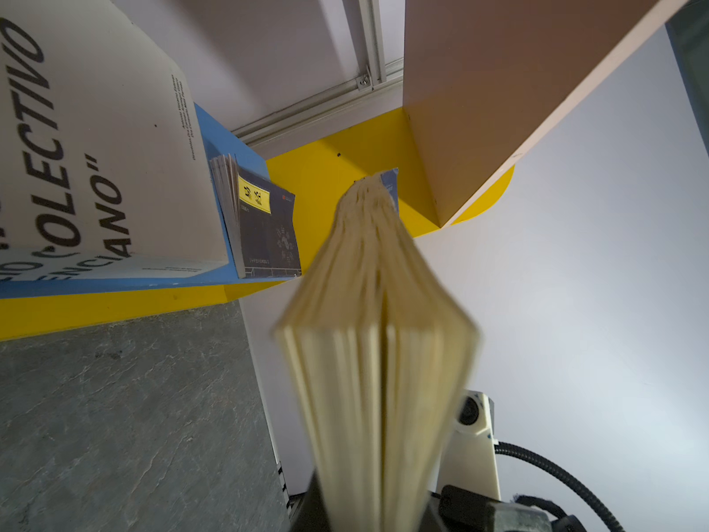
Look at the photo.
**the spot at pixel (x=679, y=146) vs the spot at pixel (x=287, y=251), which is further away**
the spot at pixel (x=679, y=146)

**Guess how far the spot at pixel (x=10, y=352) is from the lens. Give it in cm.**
about 24 cm

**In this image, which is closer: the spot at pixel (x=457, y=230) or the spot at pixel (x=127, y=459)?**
the spot at pixel (x=127, y=459)

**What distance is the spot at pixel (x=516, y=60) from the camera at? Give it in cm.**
about 15 cm

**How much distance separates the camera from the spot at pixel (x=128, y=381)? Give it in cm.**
about 33 cm

